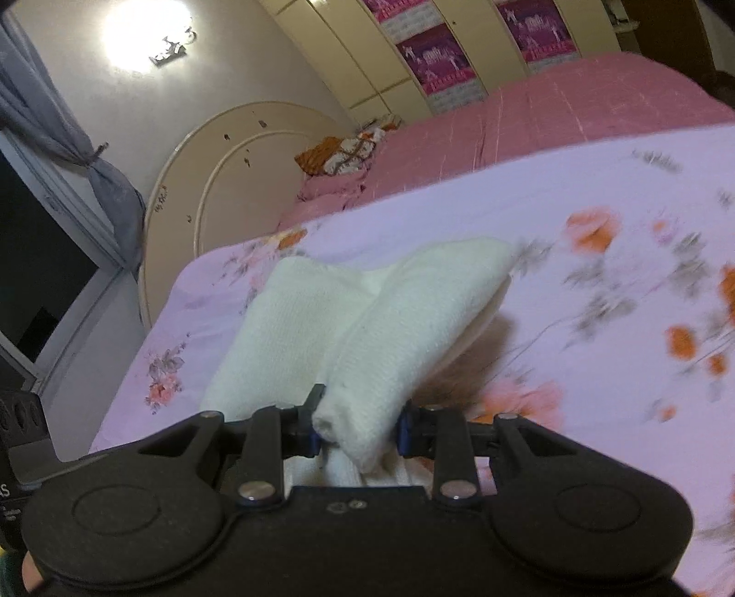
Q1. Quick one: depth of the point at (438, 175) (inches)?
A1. Around 45.3 in.

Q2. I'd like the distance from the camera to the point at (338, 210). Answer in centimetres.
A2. Approximately 137.2 cm.

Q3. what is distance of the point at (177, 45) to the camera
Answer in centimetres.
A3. Roughly 114.9 cm from the viewpoint.

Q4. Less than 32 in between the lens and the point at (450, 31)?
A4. No

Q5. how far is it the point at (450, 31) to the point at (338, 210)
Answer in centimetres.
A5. Best guess: 157.5 cm.

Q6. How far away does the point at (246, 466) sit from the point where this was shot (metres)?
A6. 0.065 m.

